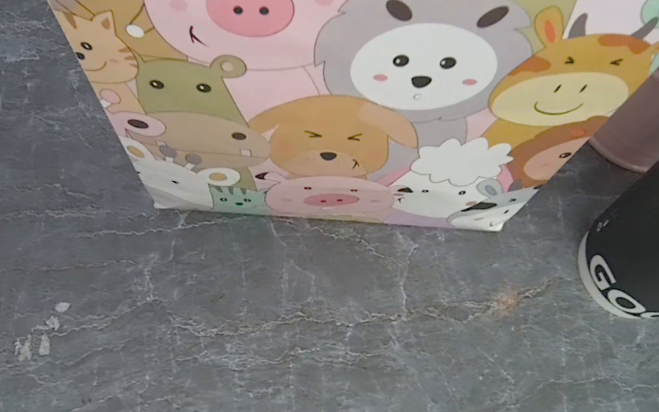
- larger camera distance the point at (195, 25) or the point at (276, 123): The point at (276, 123)
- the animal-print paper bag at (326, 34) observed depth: 186 mm
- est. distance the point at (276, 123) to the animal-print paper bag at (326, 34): 50 mm
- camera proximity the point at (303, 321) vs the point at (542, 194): The point at (303, 321)
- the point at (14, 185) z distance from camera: 314 mm
